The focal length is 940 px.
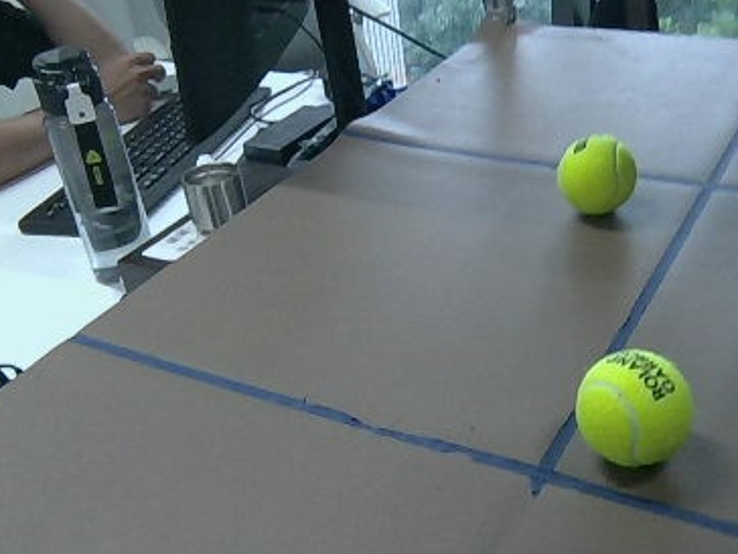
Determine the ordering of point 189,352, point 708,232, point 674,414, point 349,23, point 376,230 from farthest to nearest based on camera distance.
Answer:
point 349,23, point 376,230, point 708,232, point 189,352, point 674,414

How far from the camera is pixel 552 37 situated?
1.246 meters

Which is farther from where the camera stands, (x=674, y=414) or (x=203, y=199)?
(x=203, y=199)

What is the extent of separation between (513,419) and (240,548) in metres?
0.191

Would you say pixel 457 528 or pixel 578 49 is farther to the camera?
pixel 578 49

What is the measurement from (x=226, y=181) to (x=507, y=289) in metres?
0.342

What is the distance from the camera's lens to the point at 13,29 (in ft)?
4.978

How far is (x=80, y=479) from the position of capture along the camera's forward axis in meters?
0.617

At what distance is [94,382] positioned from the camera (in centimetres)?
70.8

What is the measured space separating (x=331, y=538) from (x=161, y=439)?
0.519 ft

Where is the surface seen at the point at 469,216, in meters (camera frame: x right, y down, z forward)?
(0.091, -0.055, 0.856)

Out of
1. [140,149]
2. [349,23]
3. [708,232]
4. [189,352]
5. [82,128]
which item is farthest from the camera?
[140,149]

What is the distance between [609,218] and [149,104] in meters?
0.816

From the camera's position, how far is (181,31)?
3.025ft

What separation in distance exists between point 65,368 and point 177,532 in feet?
0.712

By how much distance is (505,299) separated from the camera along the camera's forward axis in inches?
28.88

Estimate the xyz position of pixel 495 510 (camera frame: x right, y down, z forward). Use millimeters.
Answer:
(74, 136, 541)

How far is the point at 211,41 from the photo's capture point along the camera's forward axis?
0.983m

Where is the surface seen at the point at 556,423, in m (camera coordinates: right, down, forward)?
(0.121, 0.094, 0.599)

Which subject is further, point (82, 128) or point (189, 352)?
point (82, 128)

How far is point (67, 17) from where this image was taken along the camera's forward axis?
1517mm

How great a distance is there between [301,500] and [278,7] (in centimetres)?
74.9

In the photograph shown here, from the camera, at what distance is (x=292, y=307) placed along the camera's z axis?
76.3 cm
